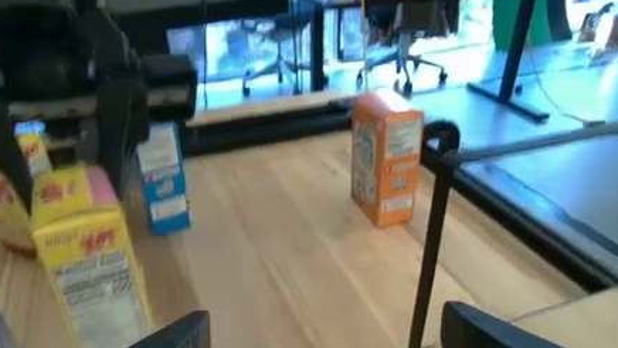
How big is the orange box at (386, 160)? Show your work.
Actual span ≈ 13.6 cm
Opposite edges: (384, 225), (389, 90)
Apparent span = √((389 − 384)² + (225 − 90)²) = 135 px
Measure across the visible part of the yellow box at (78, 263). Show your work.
Actual span ≈ 4.2 cm
Opposite edges: (48, 273), (132, 248)
Apparent span = √((132 − 48)² + (273 − 248)²) = 88 px
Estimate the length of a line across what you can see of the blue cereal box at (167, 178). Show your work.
Actual span ≈ 4.2 cm
Opposite edges: (143, 182), (185, 176)
Apparent span = √((185 − 143)² + (182 − 176)²) = 42 px
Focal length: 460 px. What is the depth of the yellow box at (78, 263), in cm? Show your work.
Distance from the camera = focal length × actual span / apparent span = 460 × 4.2 / 88 = 22.0 cm
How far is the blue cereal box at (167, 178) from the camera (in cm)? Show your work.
Distance from the camera = focal length × actual span / apparent span = 460 × 4.2 / 42 = 46.0 cm
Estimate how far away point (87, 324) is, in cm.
24.6
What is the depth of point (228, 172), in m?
0.604
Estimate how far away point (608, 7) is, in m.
4.055
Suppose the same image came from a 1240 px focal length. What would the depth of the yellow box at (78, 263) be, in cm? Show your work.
Distance from the camera = focal length × actual span / apparent span = 1240 × 4.2 / 88 = 59.2 cm
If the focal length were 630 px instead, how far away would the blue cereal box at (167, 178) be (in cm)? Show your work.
Distance from the camera = focal length × actual span / apparent span = 630 × 4.2 / 42 = 63.0 cm
